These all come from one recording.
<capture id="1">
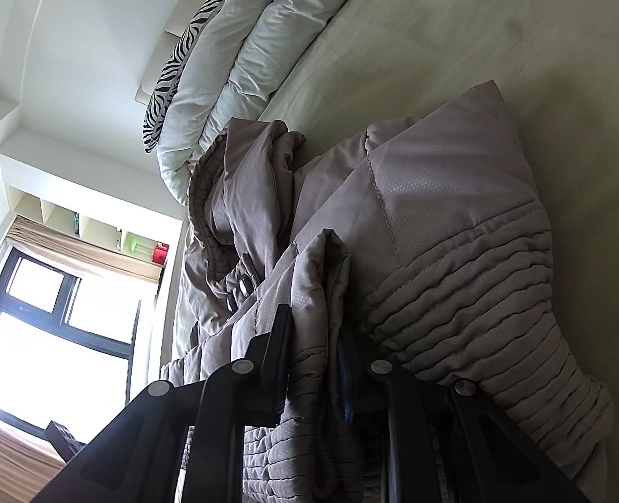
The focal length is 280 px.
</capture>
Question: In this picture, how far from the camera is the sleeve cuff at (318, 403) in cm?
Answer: about 8.6 cm

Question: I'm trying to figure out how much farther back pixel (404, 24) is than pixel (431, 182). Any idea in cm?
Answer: about 11.5 cm

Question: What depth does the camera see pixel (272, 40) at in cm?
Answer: about 48.0 cm

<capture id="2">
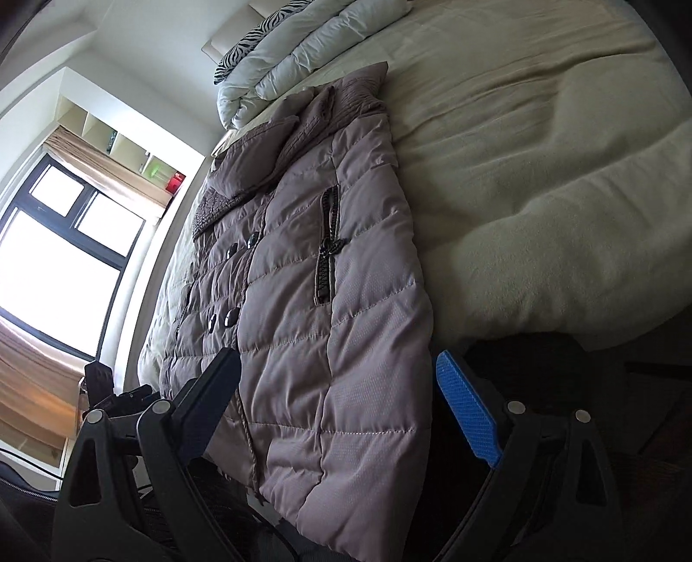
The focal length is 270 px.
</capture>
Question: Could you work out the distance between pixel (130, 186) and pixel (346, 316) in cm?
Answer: about 278.1 cm

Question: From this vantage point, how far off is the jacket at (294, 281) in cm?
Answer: about 25.6 cm

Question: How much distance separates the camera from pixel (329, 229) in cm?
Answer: about 26.2 cm

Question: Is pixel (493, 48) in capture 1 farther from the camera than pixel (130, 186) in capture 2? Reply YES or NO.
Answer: NO

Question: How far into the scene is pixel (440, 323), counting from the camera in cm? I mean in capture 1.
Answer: about 8.6 cm

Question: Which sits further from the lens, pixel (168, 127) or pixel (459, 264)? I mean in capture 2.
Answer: pixel (168, 127)

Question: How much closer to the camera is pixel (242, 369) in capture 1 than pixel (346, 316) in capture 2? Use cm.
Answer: 11.9 cm

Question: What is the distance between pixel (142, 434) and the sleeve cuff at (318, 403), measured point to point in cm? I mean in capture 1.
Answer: about 5.9 cm

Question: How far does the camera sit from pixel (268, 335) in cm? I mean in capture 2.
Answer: about 24.7 cm

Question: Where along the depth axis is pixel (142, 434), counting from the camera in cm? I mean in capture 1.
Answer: about 4.9 cm

